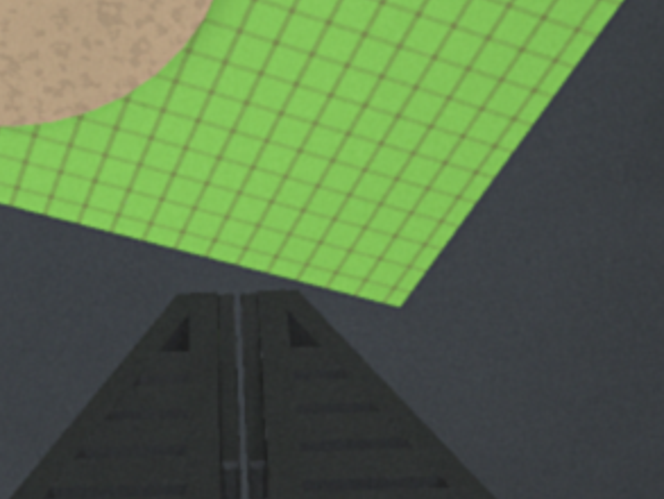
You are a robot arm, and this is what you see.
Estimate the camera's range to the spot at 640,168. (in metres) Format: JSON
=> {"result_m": 0.264}
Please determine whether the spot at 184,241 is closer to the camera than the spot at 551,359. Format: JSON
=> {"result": true}
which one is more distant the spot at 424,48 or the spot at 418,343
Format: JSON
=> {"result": "spot at 418,343"}
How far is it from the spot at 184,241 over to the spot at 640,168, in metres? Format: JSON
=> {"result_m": 0.114}
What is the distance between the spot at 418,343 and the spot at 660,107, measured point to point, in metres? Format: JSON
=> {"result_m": 0.094}
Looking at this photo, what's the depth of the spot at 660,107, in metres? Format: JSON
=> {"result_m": 0.251}
